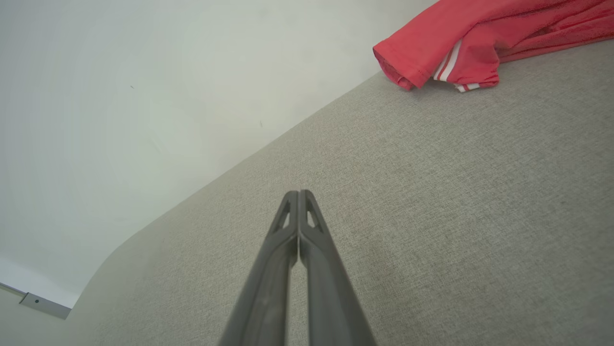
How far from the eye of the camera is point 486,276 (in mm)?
137

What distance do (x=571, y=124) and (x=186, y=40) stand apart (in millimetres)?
627

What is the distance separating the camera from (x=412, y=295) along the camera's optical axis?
0.152 meters

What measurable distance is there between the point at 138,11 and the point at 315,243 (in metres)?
0.644

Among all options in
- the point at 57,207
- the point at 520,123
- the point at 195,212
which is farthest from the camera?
the point at 57,207

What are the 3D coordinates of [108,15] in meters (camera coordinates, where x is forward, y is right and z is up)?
(0.458, -0.411, 0.360)

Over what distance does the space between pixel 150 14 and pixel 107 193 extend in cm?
51.8

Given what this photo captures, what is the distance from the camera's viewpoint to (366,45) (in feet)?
1.733

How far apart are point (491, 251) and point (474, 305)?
0.116ft

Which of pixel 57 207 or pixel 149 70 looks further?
pixel 57 207

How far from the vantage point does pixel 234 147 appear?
25.40 inches

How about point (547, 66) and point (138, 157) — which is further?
point (138, 157)

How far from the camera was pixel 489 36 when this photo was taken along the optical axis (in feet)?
0.695

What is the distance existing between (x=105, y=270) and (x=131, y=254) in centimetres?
11.4

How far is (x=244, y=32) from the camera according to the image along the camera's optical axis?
1.637 ft

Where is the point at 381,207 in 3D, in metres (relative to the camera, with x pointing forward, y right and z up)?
(0.203, 0.063, -0.014)

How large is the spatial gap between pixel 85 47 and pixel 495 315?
0.789 metres

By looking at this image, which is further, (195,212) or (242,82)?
(242,82)

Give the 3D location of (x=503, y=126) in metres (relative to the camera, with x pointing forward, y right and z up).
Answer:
(0.190, 0.162, 0.053)

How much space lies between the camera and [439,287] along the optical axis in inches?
5.77

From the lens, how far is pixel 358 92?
1.279ft

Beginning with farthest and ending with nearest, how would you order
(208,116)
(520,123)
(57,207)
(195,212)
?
(57,207) > (208,116) > (195,212) > (520,123)

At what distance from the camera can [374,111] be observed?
1.011 ft
